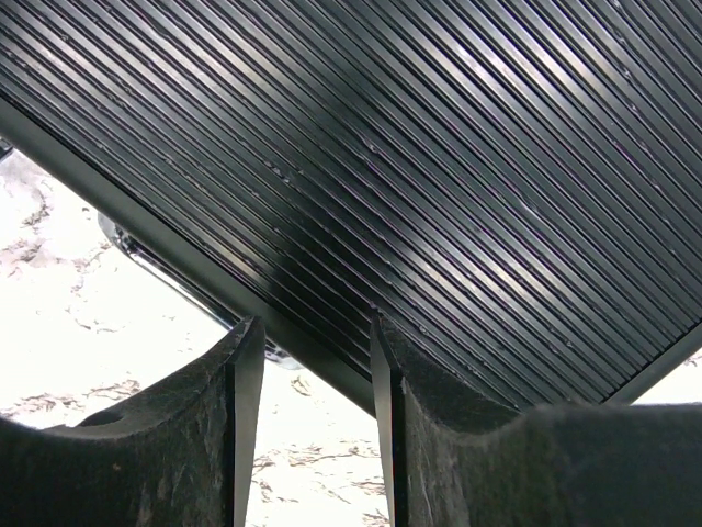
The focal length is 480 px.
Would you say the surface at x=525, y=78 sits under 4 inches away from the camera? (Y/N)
N
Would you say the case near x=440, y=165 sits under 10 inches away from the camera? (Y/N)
Y
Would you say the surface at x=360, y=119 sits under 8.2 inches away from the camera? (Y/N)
Y
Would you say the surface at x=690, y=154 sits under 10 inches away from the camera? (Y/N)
Y
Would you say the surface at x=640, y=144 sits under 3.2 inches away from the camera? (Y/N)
N
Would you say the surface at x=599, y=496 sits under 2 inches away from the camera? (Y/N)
Y
